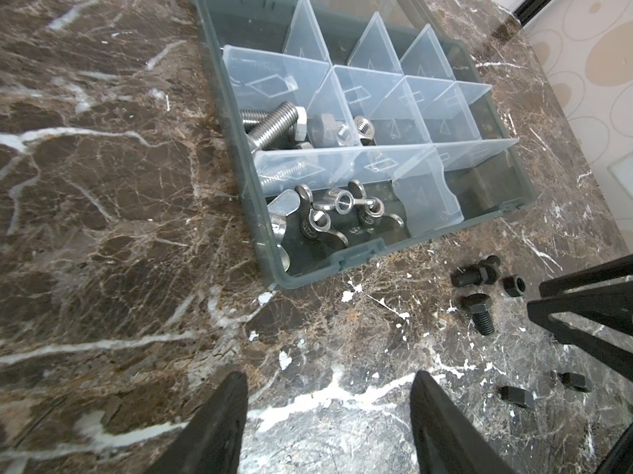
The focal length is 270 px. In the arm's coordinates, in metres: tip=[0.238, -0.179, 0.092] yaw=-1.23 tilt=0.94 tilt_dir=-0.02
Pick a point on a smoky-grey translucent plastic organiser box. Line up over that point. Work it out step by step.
Smoky-grey translucent plastic organiser box: pixel (321, 57)
Spot straight below the gripper: (268, 371)
Error right in the image ≈ 0.009 m
Error up in the image ≈ 0.195 m
Image right, in the arm's axes = (cos(yaw), sin(yaw)) = (cos(-1.23), sin(-1.23)) = (0.334, -0.942)
Image up, in the arm's axes = (-sin(yaw), cos(yaw)) = (0.942, 0.334)
Move = error right × image right + error up × image up = 0.009 × (0.334, -0.942) + 0.195 × (0.942, 0.334) = (0.187, 0.057) m
Target = tip + move = (0.238, -0.179) + (0.187, 0.057) = (0.425, -0.122) m
Distance to move = √(0.187² + 0.057²) = 0.195 m
Lined up already (within 0.02 m)? 0.195 ≥ 0.02, so no
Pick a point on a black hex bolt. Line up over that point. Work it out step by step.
Black hex bolt: pixel (477, 303)
Spot straight below the gripper: (268, 371)
Error right in the image ≈ 0.186 m
Error up in the image ≈ 0.048 m
Image right, in the arm's axes = (cos(yaw), sin(yaw)) = (cos(-1.23), sin(-1.23)) = (0.334, -0.942)
Image up, in the arm's axes = (-sin(yaw), cos(yaw)) = (0.942, 0.334)
Move = error right × image right + error up × image up = 0.186 × (0.334, -0.942) + 0.048 × (0.942, 0.334) = (0.107, -0.159) m
Target = tip + move = (0.238, -0.179) + (0.107, -0.159) = (0.345, -0.338) m
Distance to move = √(0.107² + (-0.159)²) = 0.192 m
Lined up already (within 0.02 m)? 0.192 ≥ 0.02, so no
